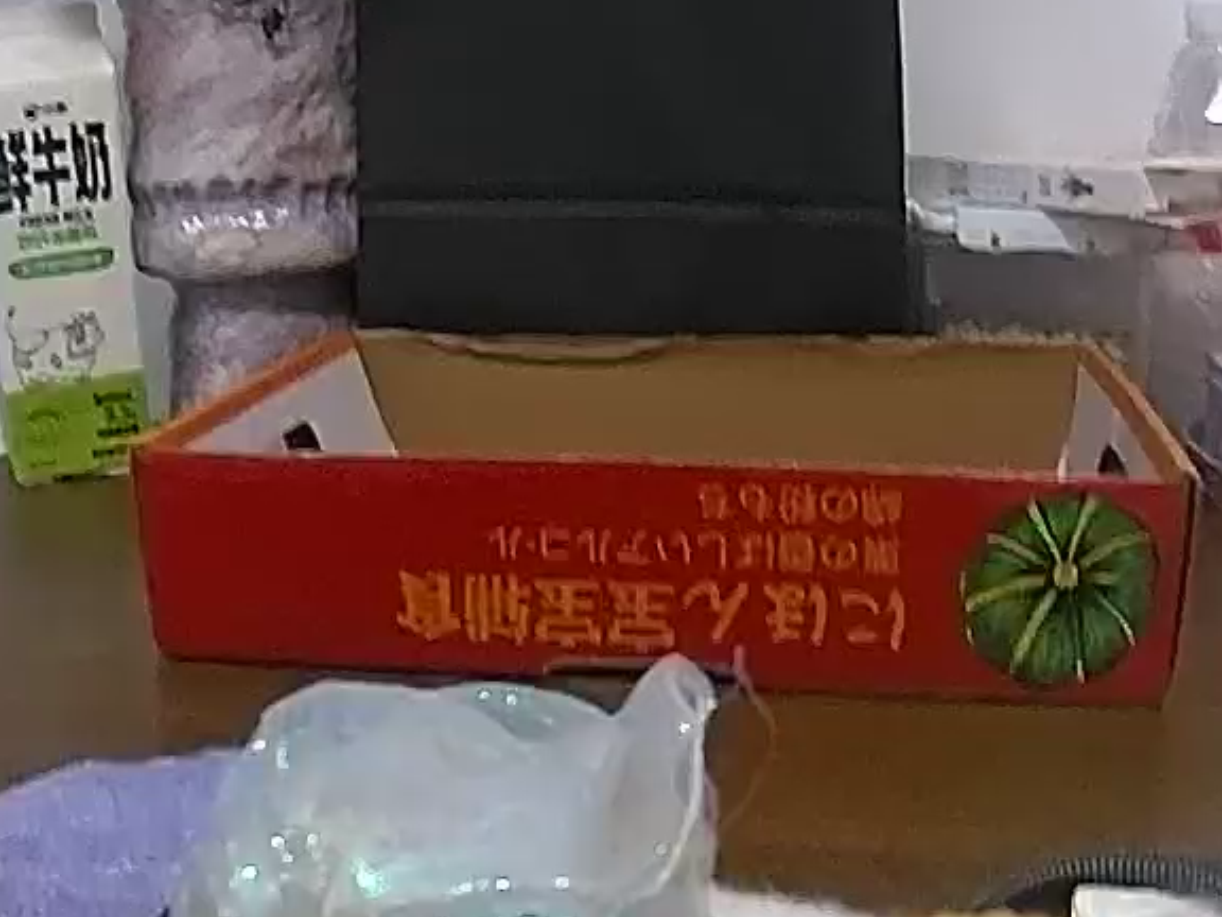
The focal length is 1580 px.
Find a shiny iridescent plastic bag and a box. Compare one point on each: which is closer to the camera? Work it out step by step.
Shiny iridescent plastic bag: at (438, 913), depth ≈ 11.6 cm
Box: at (805, 510), depth ≈ 44.3 cm
Compare the depths: 11.6 < 44.3
Answer: shiny iridescent plastic bag
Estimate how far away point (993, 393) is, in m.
0.633
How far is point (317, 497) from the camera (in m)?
0.479
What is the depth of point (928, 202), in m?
0.661
